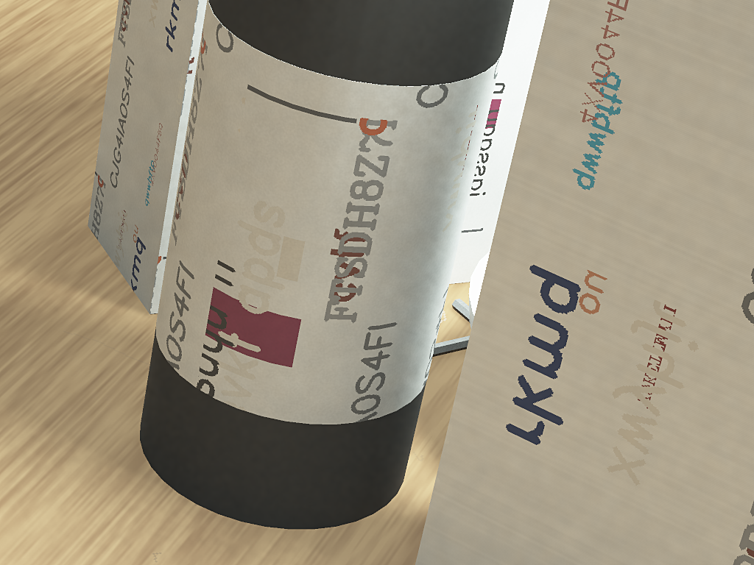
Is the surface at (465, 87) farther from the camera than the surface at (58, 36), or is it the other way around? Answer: the surface at (58, 36)
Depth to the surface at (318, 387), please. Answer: 69.0 cm
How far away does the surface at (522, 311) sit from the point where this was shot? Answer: 63.7 cm
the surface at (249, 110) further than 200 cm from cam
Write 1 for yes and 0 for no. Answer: 0
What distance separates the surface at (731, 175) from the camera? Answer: 58.9 cm
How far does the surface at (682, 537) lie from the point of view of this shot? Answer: 63.6 cm
